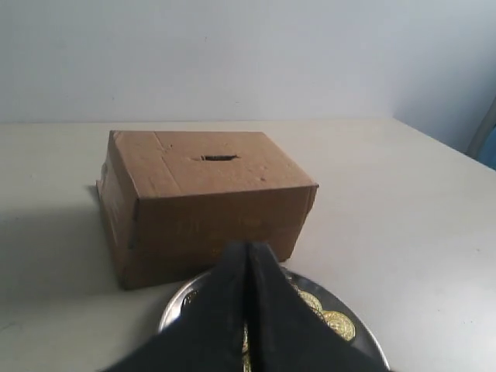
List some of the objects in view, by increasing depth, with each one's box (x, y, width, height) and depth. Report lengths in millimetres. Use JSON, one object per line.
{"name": "brown cardboard box", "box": [97, 131, 221, 158], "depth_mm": 326}
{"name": "round metal tray", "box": [158, 269, 231, 99], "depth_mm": 361}
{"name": "blue plastic object", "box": [477, 128, 19, 42], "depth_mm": 1294}

